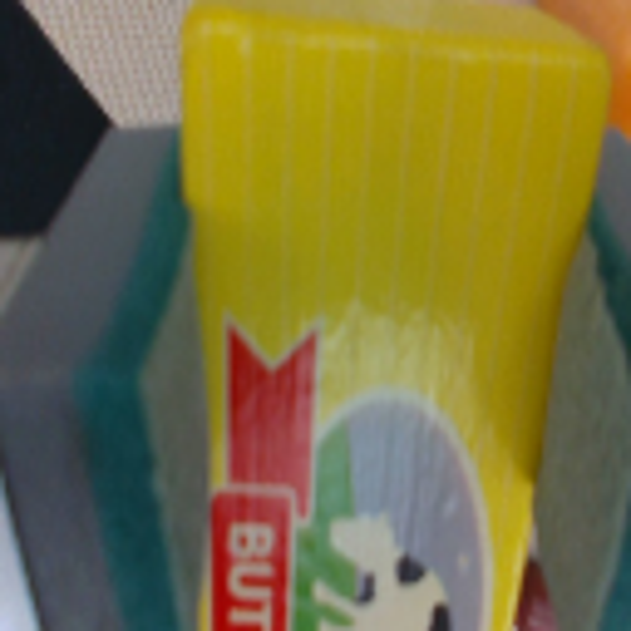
Q1. Depth reading at pixel (362, 91) (cm)?
A1. ~6.0 cm.

Q2. Next, the distance between pixel (362, 352) and the yellow rectangular block located at (396, 273). I need it in cm.
A2. ~0.8 cm.

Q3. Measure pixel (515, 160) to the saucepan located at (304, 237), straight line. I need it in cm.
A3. I can't tell, because I don't see any saucepan.

